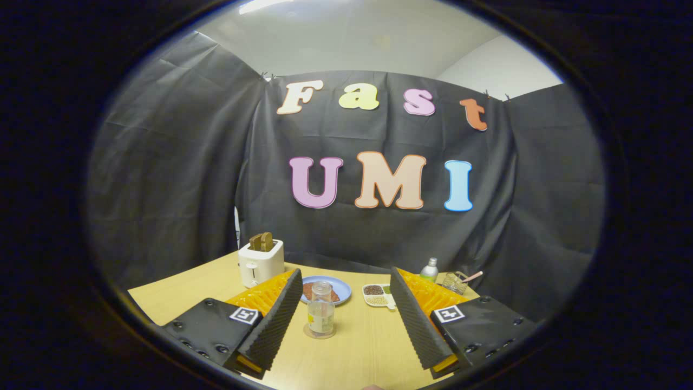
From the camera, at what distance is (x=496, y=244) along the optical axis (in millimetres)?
719

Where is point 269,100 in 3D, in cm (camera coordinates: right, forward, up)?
(-54.8, 92.0, 79.2)

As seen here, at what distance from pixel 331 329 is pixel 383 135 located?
3.016ft

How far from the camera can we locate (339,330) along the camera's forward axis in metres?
0.347

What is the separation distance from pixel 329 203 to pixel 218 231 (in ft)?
2.246

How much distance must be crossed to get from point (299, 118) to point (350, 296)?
105.1 cm

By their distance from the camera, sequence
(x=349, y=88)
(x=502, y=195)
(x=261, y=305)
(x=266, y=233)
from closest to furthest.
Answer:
(x=261, y=305) < (x=266, y=233) < (x=502, y=195) < (x=349, y=88)

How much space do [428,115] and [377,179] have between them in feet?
1.671

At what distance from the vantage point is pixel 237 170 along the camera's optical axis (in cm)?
93.3

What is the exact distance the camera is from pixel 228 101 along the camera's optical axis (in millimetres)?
703

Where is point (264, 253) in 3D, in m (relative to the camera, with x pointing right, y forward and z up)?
(-0.273, 0.494, -0.188)

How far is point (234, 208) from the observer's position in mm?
937

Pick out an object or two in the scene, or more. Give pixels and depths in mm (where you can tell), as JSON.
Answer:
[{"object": "clear bottle", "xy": [321, 310]}, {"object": "round coaster", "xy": [317, 336]}, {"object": "glass cup", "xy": [453, 282]}, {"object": "blue plate", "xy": [341, 287], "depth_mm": 564}, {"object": "white toaster", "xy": [261, 262], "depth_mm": 471}, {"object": "wooden worktop", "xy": [368, 347]}]

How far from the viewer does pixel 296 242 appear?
0.940m

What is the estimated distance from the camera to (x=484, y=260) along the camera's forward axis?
734mm

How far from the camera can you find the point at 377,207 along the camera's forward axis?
851mm

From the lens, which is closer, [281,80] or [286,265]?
[286,265]

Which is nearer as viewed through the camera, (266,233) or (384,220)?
(266,233)
